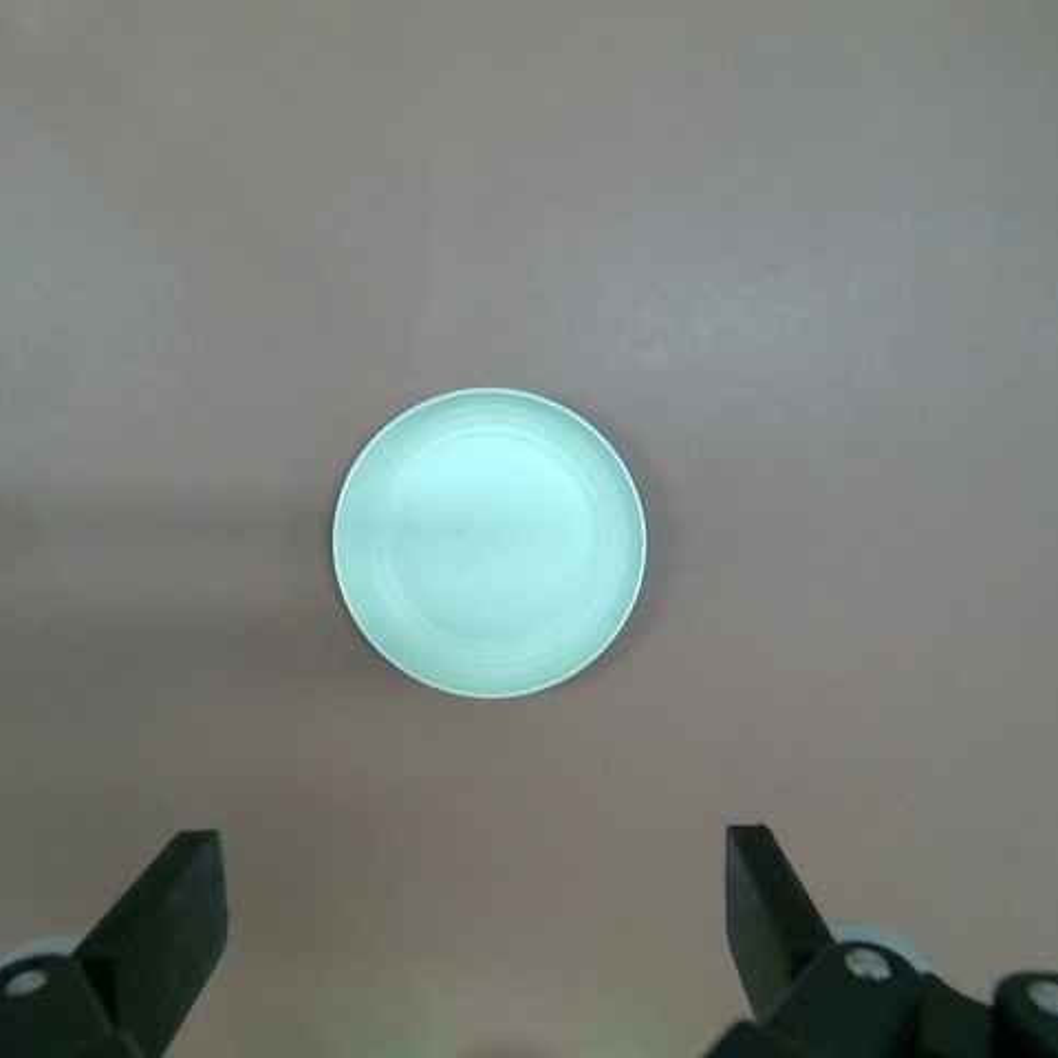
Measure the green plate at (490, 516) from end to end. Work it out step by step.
Real span ≈ 22.3 cm
Edge pixels: (333, 543), (644, 543)
Span in the image = 644 - 333 = 311 px
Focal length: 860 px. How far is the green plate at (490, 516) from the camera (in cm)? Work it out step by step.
Distance from the camera = focal length * real span / span in the image = 860 * 22.3 / 311 = 61.7 cm
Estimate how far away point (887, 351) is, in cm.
60.3
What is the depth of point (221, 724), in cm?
66.0
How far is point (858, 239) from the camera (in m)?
0.592
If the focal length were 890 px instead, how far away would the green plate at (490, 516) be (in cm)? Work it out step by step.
Distance from the camera = focal length * real span / span in the image = 890 * 22.3 / 311 = 63.8 cm
